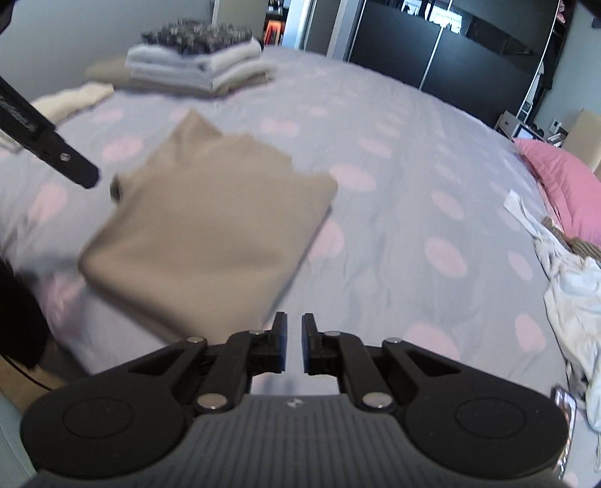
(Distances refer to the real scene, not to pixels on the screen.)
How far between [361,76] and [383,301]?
1229mm

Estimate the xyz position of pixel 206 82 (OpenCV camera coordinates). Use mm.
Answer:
(-188, -353, 486)

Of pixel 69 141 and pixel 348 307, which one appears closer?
pixel 348 307

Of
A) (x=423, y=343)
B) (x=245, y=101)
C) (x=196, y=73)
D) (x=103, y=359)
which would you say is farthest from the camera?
(x=245, y=101)

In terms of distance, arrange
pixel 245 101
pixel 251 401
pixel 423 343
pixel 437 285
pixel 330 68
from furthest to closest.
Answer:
pixel 330 68 > pixel 245 101 > pixel 437 285 > pixel 423 343 > pixel 251 401

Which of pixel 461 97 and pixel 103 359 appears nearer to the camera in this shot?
pixel 103 359

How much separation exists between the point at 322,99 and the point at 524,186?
710 millimetres

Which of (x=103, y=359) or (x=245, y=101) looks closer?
(x=103, y=359)

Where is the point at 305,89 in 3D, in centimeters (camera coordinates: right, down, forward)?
(2.5, -46.5, 70.8)

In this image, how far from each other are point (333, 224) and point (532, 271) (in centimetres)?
37.8

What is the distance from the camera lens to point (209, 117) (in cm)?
46.5

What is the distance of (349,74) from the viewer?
105.1 centimetres

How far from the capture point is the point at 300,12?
2.617 meters

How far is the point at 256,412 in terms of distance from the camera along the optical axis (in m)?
0.053

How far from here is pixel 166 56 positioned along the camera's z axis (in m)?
0.451

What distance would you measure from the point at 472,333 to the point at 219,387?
0.980 ft

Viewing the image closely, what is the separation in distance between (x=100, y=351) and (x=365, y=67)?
8.754 ft

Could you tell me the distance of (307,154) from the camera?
16.92 inches

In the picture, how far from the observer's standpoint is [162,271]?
216mm

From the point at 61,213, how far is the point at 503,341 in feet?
1.839

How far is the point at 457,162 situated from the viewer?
604 mm

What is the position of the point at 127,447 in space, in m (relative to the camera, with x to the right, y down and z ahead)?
(-0.032, 0.037, 0.037)

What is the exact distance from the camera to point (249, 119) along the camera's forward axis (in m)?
0.484
